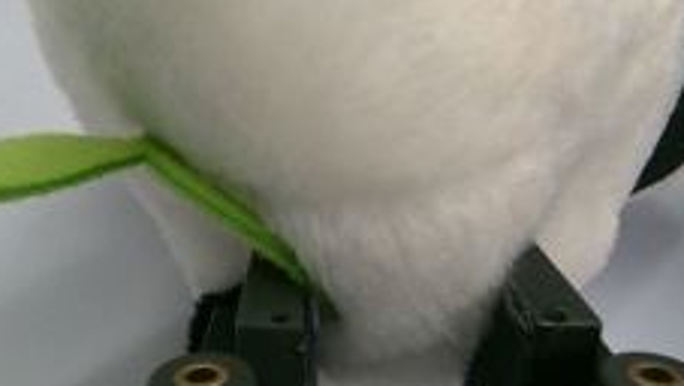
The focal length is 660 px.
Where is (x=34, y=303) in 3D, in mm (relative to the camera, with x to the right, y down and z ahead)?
(-68, 24, 141)

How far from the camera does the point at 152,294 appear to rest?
0.503ft

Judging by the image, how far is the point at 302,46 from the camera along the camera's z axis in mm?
87

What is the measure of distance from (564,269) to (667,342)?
0.440 feet

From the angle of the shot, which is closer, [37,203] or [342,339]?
[342,339]

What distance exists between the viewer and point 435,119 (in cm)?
9.1

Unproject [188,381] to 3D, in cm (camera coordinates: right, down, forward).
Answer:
(-1.7, 2.0, 6.9)

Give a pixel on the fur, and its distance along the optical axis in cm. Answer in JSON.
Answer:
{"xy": [402, 330], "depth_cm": 8.8}

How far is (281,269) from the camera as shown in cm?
9.0

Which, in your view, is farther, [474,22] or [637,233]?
[637,233]

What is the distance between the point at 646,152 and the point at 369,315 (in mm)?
53

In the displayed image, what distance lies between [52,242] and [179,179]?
82mm

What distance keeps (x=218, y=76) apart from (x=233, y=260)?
2.8 centimetres

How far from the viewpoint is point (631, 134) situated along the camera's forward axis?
0.318 ft

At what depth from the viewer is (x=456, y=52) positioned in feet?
0.294

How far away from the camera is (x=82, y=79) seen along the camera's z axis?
86 millimetres

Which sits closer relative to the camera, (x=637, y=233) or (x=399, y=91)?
(x=399, y=91)

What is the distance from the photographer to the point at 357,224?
81mm
